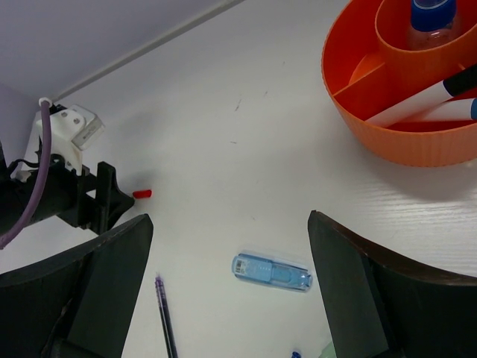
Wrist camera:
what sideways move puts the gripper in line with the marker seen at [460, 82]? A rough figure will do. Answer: Maybe 14 cm to the right.
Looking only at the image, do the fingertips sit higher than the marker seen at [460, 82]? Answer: No.
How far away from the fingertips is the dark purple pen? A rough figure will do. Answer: The fingertips are 28 cm from the dark purple pen.
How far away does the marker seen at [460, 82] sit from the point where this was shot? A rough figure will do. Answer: Approximately 17 cm.
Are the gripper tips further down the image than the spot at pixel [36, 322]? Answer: No.
